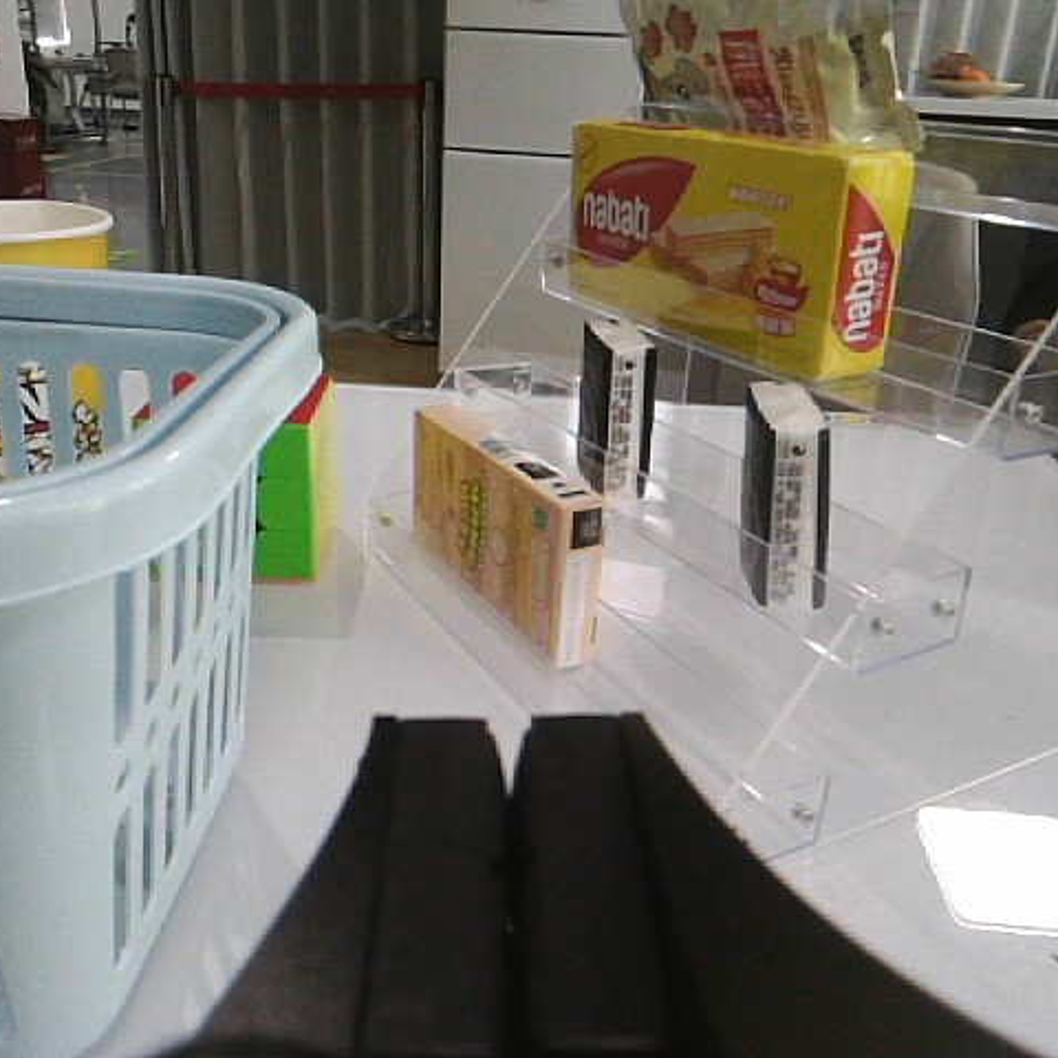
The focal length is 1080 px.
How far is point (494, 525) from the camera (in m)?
0.526
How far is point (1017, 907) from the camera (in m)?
0.380
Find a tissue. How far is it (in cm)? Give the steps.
Pixel: (783, 497)
Endpoints: (785, 384), (785, 602)
Apparent size = 602 - 384 = 218 px
True size ≈ 8.3 cm
Distance from the camera = focal length * true size / apparent size = 1080 * 8.3 / 218 = 41.1 cm
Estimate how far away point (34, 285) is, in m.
0.396
